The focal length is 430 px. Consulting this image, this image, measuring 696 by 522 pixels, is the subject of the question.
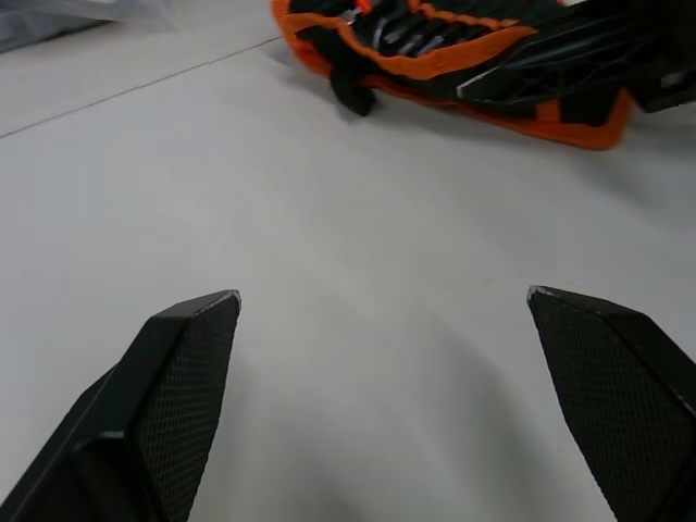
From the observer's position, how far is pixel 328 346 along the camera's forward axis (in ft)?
0.434

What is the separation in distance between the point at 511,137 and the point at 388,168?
0.201 ft

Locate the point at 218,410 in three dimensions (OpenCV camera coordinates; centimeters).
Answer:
(-2.6, 3.0, 8.6)

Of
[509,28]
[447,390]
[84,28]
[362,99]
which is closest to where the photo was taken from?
[447,390]

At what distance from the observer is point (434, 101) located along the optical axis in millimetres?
220

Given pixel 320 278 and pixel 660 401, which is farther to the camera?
pixel 320 278

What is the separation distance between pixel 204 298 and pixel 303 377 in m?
0.045

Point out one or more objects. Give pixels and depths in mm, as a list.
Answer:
- roll (512,76): 178 mm

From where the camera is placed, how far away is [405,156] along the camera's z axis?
0.650ft

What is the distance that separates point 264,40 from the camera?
0.284 metres

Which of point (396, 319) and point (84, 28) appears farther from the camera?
point (84, 28)

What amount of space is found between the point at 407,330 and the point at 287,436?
0.049m

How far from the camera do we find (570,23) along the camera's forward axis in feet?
0.546

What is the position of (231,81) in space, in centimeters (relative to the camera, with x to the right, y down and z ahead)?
(-6.9, -10.5, 25.0)

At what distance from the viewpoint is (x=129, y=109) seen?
0.235m

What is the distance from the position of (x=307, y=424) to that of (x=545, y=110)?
6.78 inches

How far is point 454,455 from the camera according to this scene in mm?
111

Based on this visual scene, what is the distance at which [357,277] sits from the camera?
0.496ft
